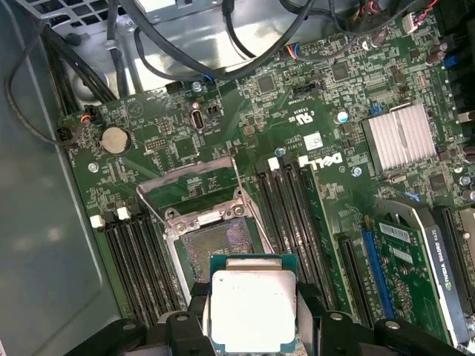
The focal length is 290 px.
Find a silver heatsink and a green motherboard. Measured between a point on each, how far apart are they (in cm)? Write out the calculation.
Silver heatsink: pixel (398, 135), depth ≈ 22.2 cm
Green motherboard: pixel (294, 140), depth ≈ 23.1 cm
Difference in the image plane ≈ 7.8 cm
Depth difference = 23.1 − 22.2 = 0.9 cm
Straight-line distance = √(difference in the image plane² + depth difference²) = √(7.8² + 0.9²) = 7.9 cm
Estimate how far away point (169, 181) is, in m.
0.23
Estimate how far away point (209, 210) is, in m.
0.23
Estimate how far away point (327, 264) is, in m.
0.23
